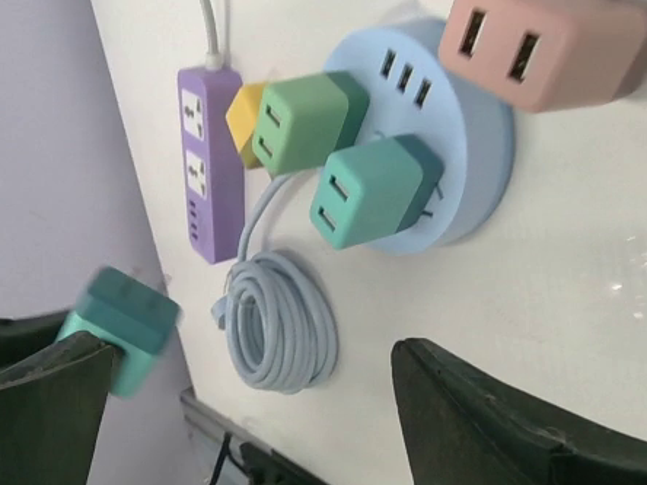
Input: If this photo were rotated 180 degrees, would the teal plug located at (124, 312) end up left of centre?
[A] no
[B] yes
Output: [A]
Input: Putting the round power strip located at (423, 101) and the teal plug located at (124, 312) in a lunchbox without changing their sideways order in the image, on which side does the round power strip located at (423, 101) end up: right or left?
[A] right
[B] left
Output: [A]
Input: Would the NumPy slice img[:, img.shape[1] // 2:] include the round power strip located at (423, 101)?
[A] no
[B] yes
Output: [B]
